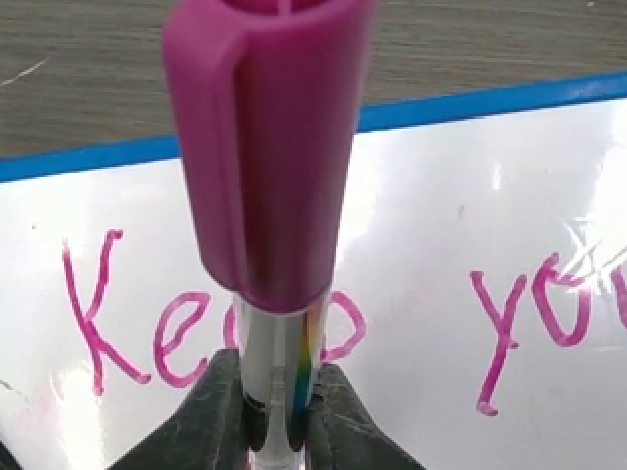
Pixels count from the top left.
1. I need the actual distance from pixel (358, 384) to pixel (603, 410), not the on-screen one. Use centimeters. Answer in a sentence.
Pixel (358, 384) and pixel (603, 410) are 5.5 cm apart.
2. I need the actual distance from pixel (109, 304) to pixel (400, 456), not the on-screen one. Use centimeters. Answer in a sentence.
Pixel (109, 304) and pixel (400, 456) are 12.0 cm apart.
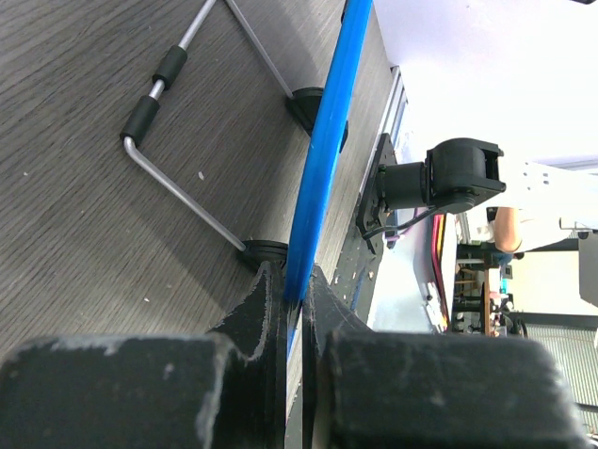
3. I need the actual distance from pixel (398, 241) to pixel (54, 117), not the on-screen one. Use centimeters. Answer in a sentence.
Pixel (398, 241) and pixel (54, 117) are 53.2 cm apart.
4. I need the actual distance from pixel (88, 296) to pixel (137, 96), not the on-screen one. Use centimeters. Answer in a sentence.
Pixel (88, 296) and pixel (137, 96) are 10.6 cm apart.
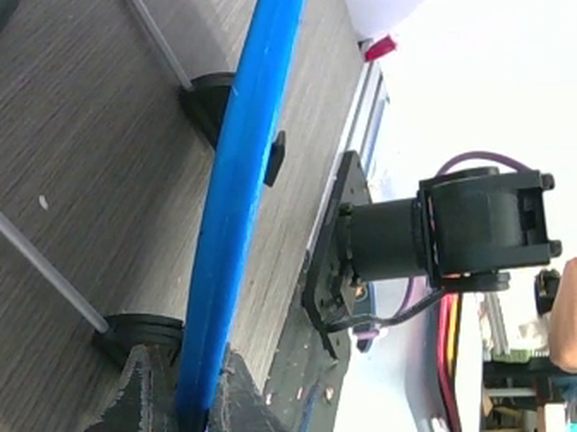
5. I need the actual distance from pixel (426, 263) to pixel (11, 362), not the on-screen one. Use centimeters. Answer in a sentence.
Pixel (426, 263) and pixel (11, 362) are 35.7 cm apart.
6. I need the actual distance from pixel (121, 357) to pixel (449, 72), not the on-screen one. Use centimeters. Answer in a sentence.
Pixel (121, 357) and pixel (449, 72) are 62.9 cm apart.
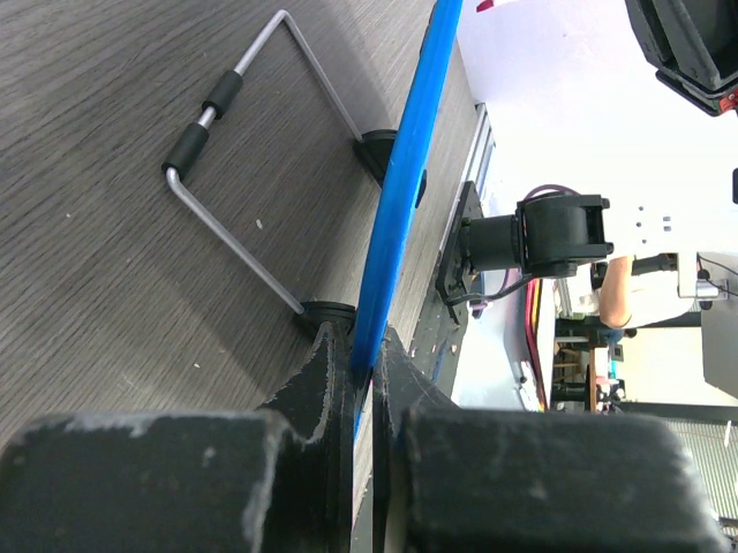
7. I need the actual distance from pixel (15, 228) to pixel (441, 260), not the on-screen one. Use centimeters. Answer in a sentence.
Pixel (15, 228) and pixel (441, 260) are 39.1 cm apart.
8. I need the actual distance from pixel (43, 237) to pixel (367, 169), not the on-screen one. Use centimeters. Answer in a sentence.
Pixel (43, 237) and pixel (367, 169) are 24.4 cm apart.
